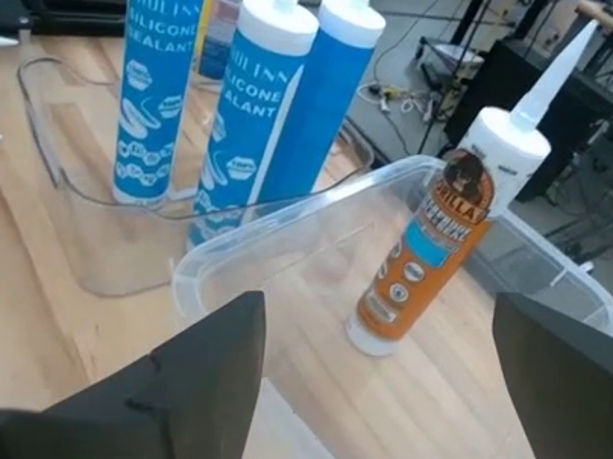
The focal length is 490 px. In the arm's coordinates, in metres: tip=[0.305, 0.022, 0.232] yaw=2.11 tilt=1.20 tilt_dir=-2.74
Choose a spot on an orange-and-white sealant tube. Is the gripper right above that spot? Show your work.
Orange-and-white sealant tube: at (495, 159)
Spot straight below the gripper: below the picture
Error right in the picture ≈ 0.103 m
Error up in the picture ≈ 0.170 m
Picture right, in the arm's axes = (cos(yaw), sin(yaw)) = (cos(2.11), sin(2.11)) = (-0.513, 0.858)
Picture up, in the arm's axes = (-sin(yaw), cos(yaw)) = (-0.858, -0.513)
Move = error right × picture right + error up × picture up = 0.103 × (-0.513, 0.858) + 0.170 × (-0.858, -0.513) = (-0.199, 0.001) m
Goal = tip + move = (0.305, 0.022) + (-0.199, 0.001) = (0.106, 0.023) m
Length of the move = √((-0.199)² + 0.001²) = 0.199 m
Lined up (within 0.02 m)? 0.199 ≥ 0.02, so no
